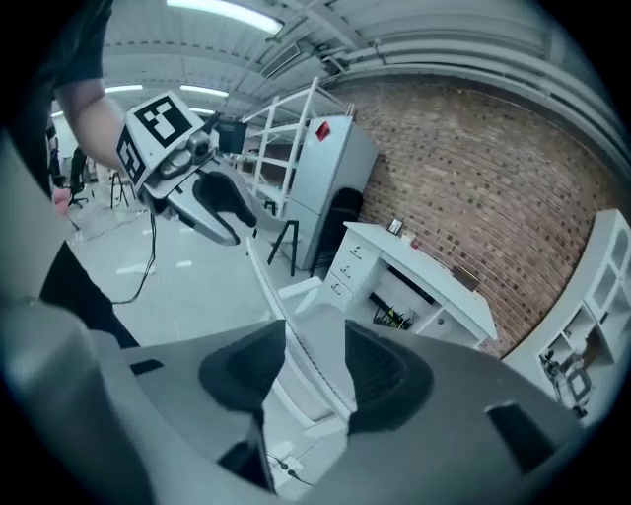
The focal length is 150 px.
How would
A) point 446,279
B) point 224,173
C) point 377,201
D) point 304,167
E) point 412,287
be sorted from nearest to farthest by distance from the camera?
point 224,173, point 446,279, point 412,287, point 304,167, point 377,201

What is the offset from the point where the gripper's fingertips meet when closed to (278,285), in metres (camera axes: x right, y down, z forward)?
(-0.323, 0.275, 1.237)

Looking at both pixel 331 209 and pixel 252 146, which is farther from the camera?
pixel 252 146

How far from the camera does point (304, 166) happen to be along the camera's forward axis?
127.8 cm

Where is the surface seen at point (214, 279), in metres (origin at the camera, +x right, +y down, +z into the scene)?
(-0.836, 0.247, 1.103)

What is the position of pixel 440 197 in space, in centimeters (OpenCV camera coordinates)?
(104.2, -43.4, 97.2)

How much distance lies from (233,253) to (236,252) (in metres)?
0.038

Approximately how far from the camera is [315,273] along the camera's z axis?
1.598m

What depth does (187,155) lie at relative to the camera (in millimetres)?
122

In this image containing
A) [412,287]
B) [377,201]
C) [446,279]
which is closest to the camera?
[446,279]

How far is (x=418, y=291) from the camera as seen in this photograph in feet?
3.717

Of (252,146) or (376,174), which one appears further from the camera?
(252,146)

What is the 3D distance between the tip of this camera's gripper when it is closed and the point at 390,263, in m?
0.929

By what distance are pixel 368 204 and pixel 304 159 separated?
799 millimetres

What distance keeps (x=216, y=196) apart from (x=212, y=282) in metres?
1.166

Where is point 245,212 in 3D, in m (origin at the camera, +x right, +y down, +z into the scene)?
(-0.098, -0.054, 0.199)

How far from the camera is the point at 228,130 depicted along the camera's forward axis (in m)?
2.228

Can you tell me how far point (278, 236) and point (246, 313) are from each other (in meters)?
0.627

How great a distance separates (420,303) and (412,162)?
1250mm

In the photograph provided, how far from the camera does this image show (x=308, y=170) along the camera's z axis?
4.097 ft

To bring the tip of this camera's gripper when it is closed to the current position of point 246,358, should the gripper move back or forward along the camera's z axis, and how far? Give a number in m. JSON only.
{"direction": "back", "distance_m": 0.045}

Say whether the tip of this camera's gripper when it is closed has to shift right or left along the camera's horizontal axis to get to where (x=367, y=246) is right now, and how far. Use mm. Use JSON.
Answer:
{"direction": "right", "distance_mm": 377}

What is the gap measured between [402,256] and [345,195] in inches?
28.24

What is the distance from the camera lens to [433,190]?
3.296ft

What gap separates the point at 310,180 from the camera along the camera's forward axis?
4.116 feet

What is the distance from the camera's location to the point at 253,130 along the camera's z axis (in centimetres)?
291.3

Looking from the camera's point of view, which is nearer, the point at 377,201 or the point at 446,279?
the point at 446,279
